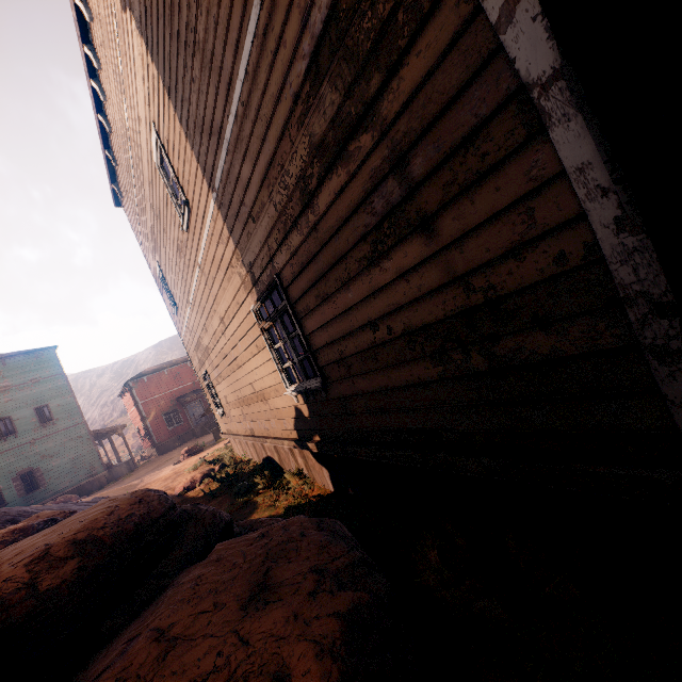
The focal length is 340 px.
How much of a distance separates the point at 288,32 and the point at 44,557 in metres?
4.38

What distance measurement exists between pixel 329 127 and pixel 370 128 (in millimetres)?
477

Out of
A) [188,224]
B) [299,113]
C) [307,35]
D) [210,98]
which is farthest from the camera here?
[188,224]

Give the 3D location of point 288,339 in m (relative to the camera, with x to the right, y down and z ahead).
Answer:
(-0.75, -0.02, 4.86)

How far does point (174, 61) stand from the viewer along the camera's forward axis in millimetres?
4559

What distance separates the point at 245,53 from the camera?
125 inches

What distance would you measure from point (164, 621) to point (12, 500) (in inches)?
1142

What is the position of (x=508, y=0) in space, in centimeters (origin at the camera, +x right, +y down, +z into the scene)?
(72, -146, 146)

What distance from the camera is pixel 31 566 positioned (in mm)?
2449

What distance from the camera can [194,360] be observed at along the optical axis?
41.4 feet

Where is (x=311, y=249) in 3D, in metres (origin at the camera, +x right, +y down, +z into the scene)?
(-0.30, -0.92, 3.45)

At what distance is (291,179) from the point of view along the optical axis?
10.8 feet

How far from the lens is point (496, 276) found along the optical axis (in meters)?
1.97

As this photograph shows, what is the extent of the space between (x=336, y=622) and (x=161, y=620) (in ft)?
3.85

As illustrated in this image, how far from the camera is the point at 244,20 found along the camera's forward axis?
3.04 meters

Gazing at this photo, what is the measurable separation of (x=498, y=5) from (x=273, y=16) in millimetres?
2058

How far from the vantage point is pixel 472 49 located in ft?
5.42

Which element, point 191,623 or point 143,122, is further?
point 143,122

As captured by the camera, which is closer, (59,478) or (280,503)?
(280,503)

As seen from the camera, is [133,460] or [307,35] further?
[133,460]

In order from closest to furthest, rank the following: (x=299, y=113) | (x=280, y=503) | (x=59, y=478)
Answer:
(x=299, y=113) < (x=280, y=503) < (x=59, y=478)

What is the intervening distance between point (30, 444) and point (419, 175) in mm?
31156

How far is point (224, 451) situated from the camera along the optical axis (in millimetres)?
15148
